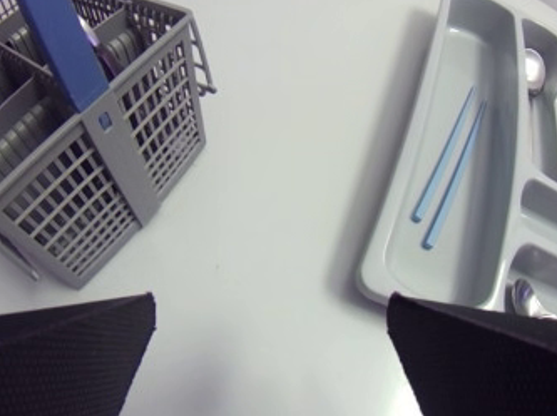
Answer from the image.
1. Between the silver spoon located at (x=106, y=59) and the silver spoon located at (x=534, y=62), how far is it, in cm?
42 cm.
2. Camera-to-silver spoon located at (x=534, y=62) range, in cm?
33 cm.
